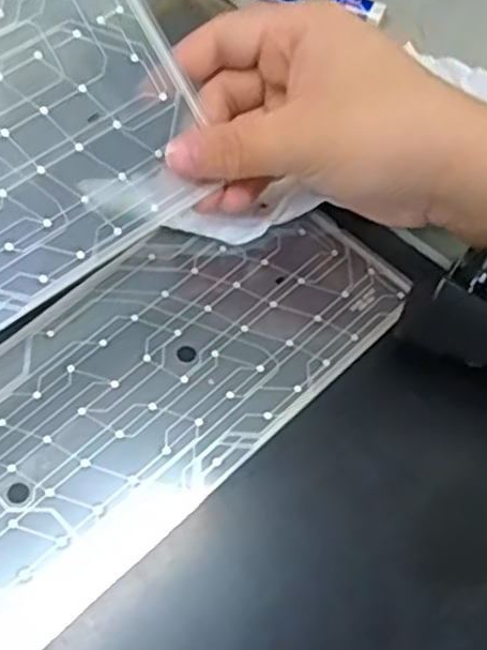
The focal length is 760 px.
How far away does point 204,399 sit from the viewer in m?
0.328

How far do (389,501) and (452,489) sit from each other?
0.028 m

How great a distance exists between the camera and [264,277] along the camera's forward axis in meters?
0.365

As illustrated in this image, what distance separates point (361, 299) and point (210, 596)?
15.3 cm

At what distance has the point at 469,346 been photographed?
323 mm

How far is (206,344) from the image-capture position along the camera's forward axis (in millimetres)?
342

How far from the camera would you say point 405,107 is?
30.7 cm

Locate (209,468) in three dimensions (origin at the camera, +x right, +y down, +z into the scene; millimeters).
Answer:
(-14, 59, 312)

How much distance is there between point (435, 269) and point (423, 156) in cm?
8.3

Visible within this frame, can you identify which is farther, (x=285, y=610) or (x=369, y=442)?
(x=369, y=442)

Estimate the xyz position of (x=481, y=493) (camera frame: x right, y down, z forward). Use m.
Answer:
(0.099, 0.070, 0.323)

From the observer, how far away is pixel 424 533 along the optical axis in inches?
12.26

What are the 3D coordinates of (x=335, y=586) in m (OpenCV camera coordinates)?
(0.036, 0.103, 0.297)

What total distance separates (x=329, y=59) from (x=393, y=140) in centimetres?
4.1

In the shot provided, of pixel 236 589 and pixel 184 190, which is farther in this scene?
pixel 184 190

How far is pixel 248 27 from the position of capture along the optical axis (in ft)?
1.057

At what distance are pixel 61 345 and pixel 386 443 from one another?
148 mm

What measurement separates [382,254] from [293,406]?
92 millimetres

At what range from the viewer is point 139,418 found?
32.1 centimetres

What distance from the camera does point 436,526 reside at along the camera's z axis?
314 millimetres

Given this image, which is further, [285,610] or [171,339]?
[171,339]
